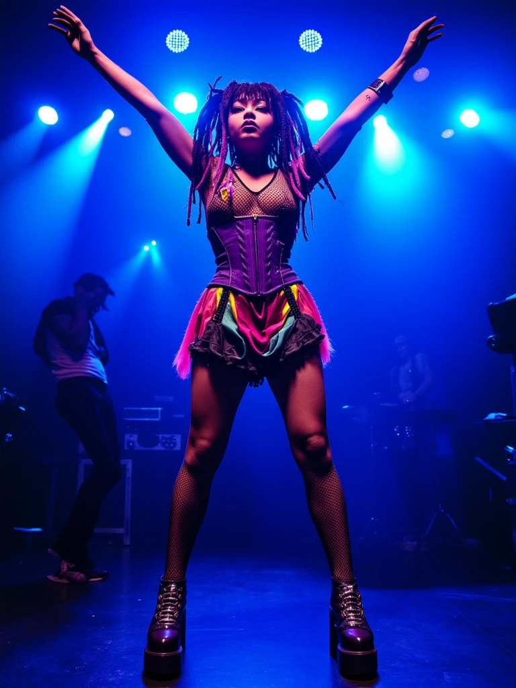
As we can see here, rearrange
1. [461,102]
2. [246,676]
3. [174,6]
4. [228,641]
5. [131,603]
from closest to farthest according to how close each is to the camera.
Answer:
[246,676] < [228,641] < [131,603] < [174,6] < [461,102]

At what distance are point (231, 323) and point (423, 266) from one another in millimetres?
5928

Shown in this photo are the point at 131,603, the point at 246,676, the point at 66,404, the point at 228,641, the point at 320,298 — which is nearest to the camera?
the point at 246,676

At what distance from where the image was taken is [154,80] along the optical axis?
564cm

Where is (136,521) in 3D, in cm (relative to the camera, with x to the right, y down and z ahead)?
(-129, 188, 545)

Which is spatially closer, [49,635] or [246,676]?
[246,676]

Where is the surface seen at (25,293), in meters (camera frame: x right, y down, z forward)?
(-2.95, -0.64, 6.54)

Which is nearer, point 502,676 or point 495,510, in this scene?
point 502,676

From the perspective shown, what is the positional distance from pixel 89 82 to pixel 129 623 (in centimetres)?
531

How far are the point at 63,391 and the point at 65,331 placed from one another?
0.40 m

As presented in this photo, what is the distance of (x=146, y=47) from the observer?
5.09m

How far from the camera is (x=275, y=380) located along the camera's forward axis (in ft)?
5.82

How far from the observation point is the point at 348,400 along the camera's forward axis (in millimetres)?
7094

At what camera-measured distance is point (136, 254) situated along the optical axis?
7508 mm

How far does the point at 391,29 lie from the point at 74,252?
4.63 m

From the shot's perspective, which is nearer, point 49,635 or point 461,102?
point 49,635

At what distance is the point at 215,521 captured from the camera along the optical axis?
595 centimetres

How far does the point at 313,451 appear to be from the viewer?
65.4 inches

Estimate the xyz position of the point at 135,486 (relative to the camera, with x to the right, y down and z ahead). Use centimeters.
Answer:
(-131, 152, 550)

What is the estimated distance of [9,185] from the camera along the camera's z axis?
19.8 ft

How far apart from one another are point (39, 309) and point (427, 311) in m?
5.14

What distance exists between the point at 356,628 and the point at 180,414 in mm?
4586

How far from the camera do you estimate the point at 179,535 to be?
165 cm
